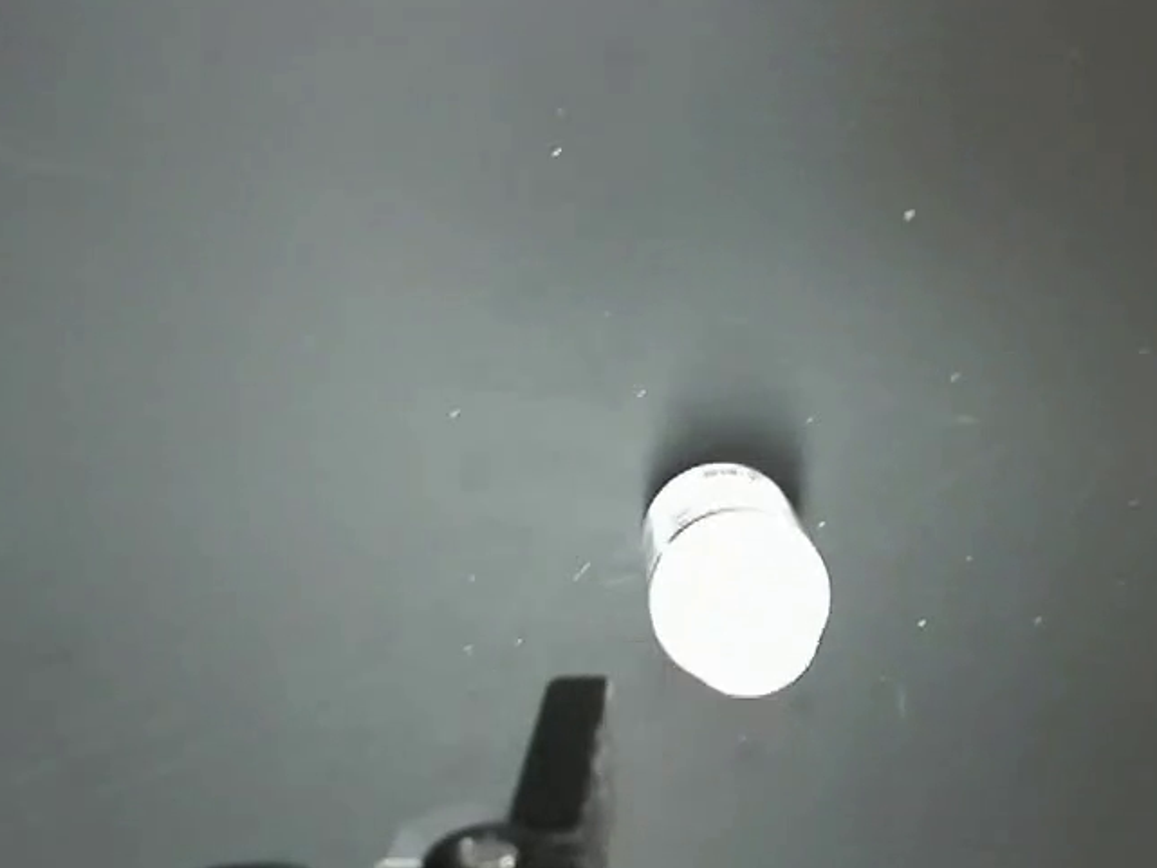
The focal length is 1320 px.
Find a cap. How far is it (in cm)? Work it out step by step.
Location: (742, 607)
Endpoints: (740, 509), (740, 697)
Size in pixels = 697 - 509 = 188 px
Actual size ≈ 5.8 cm
Distance from the camera = focal length · actual size / size in pixels = 1320 · 5.8 / 188 = 40.7 cm
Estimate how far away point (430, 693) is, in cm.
49.4
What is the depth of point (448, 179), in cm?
43.7
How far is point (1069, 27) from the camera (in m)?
0.44
